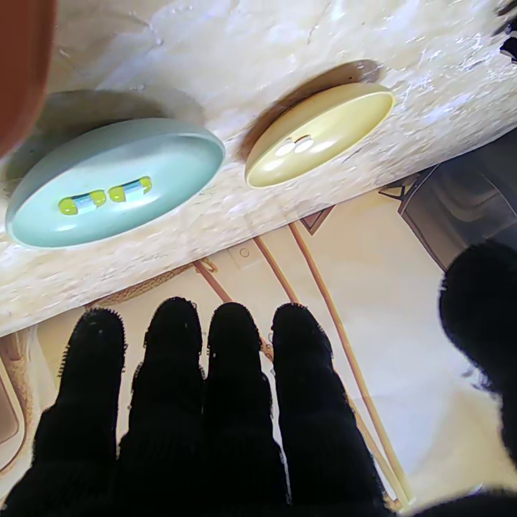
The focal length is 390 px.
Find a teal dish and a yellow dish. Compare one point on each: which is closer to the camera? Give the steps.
Teal dish: pixel (121, 174), depth ~ 18.5 cm
Yellow dish: pixel (300, 148), depth ~ 25.5 cm
Depths: 18.5 < 25.5
Closer to the camera: teal dish
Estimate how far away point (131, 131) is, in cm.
14.2
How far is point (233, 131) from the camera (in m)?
0.217
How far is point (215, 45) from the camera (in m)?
0.142
